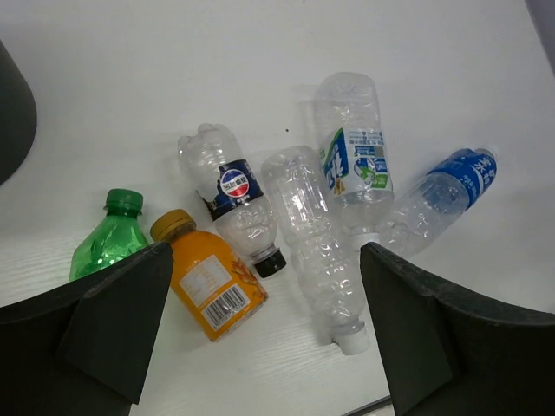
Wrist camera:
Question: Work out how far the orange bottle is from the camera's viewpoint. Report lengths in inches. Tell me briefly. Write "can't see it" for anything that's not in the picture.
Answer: That's 10.8 inches.

